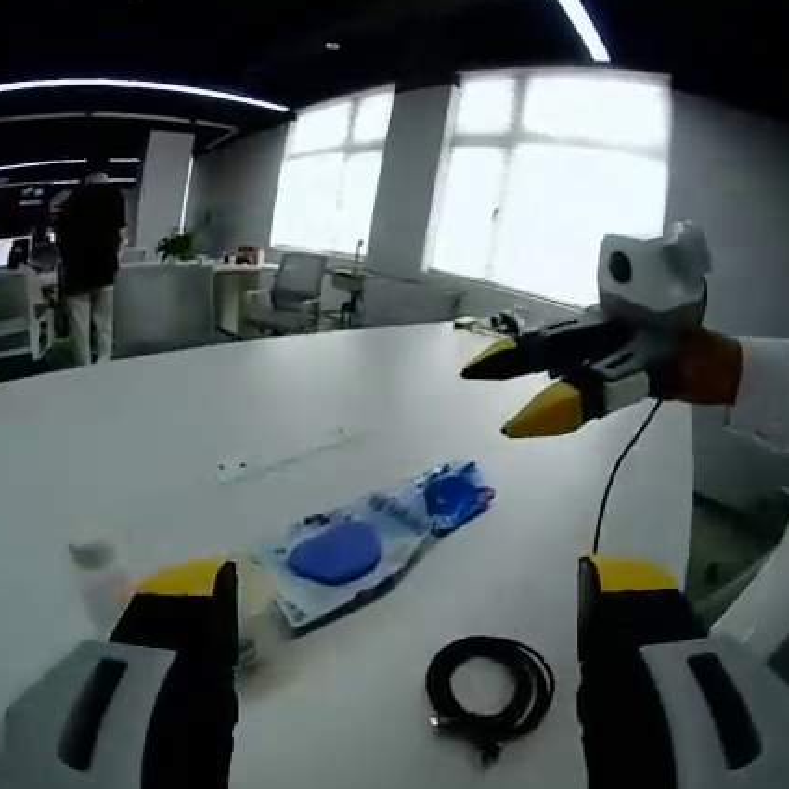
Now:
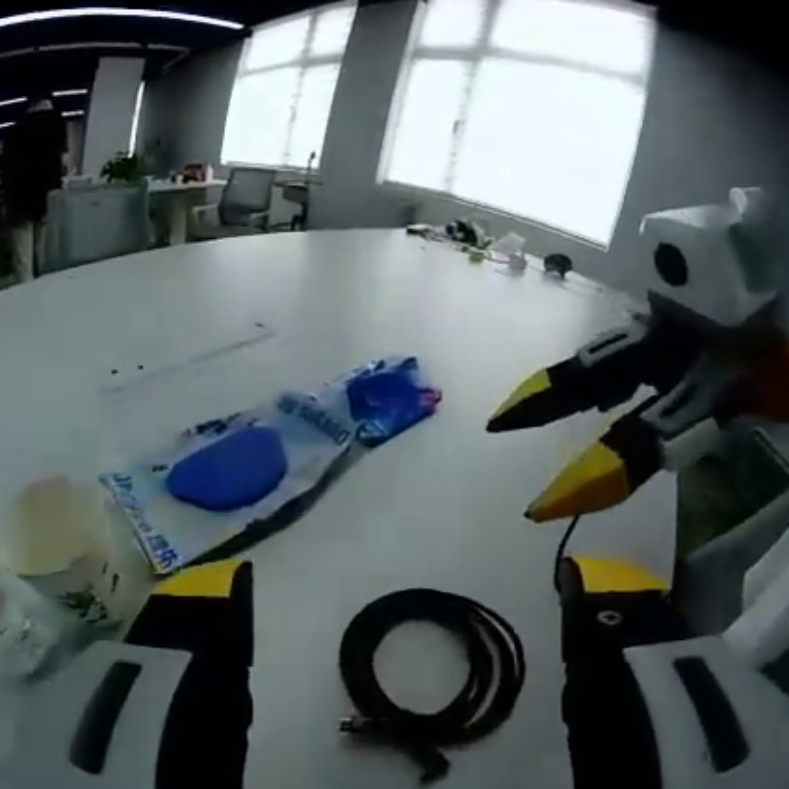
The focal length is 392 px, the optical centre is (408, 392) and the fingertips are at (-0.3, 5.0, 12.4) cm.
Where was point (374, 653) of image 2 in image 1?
[450, 677]
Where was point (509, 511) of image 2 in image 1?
[547, 580]
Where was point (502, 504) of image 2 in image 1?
[542, 572]
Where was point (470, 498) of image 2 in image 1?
[518, 572]
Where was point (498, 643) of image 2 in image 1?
[536, 672]
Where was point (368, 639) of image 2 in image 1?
[446, 668]
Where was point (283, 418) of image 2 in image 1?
[374, 514]
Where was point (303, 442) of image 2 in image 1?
[392, 533]
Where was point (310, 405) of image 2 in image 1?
[395, 504]
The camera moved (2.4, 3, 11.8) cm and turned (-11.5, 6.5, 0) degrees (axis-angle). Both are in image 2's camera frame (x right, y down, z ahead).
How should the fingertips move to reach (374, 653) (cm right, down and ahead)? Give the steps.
In image 1: (450, 677)
Lens distortion: too large to triangulate
Depth by eye ≈ 19.8 cm
Right of the camera ≈ -2.0 cm
Down from the camera ≈ 15.8 cm
Offset = (right, down, depth) - fingertips = (-2.0, 15.8, 19.8) - (-0.3, 5.0, 12.4) = (-1.7, 10.8, 7.4) cm
Between the fingers? no
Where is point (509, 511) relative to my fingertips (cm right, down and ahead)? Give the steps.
In image 1: (547, 580)
Lens distortion: too large to triangulate
Depth by eye ≈ 33.1 cm
Right of the camera ≈ 9.1 cm
Down from the camera ≈ 10.6 cm
Offset = (right, down, depth) - fingertips = (9.1, 10.6, 33.1) - (-0.3, 5.0, 12.4) = (9.4, 5.6, 20.7) cm
Between the fingers? no
